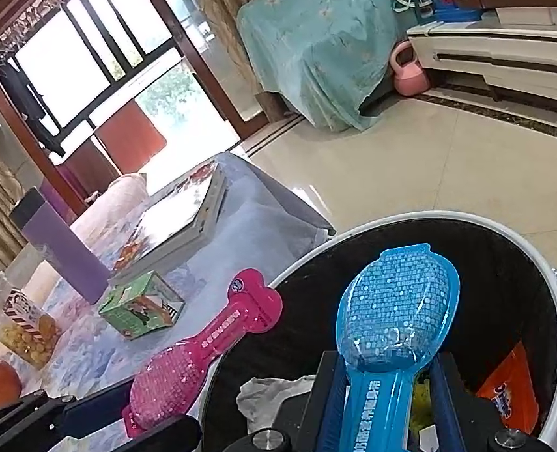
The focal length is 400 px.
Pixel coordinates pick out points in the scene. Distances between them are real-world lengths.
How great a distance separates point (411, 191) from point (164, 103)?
3089mm

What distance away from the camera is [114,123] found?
3570 mm

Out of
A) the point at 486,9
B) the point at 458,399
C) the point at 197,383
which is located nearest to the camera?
the point at 458,399

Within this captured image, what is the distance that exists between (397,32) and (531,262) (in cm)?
175.6

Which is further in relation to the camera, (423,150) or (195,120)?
(195,120)

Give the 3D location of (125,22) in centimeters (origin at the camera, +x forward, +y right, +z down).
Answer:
(330.6, -156.5, -190.1)

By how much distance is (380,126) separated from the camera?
5.440 feet

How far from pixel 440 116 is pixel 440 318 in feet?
4.928

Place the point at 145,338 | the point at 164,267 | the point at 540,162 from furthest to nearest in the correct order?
the point at 540,162 → the point at 164,267 → the point at 145,338

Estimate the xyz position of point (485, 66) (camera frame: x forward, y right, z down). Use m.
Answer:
(1.203, 0.683, -0.580)

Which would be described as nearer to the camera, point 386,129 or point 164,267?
point 164,267

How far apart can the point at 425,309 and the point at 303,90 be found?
1.788 meters

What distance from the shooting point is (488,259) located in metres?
0.181

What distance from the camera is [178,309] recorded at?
1.189 feet

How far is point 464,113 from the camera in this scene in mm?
1349

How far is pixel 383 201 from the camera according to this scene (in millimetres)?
1220

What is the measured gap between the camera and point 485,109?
128.0 cm

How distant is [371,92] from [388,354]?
5.836 feet

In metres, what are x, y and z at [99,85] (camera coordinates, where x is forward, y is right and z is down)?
(3.476, -1.798, -1.340)

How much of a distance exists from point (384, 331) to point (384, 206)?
1118mm

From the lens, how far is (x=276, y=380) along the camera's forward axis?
0.768 feet

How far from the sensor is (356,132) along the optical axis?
5.744ft

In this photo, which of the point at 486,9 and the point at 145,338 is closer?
the point at 145,338
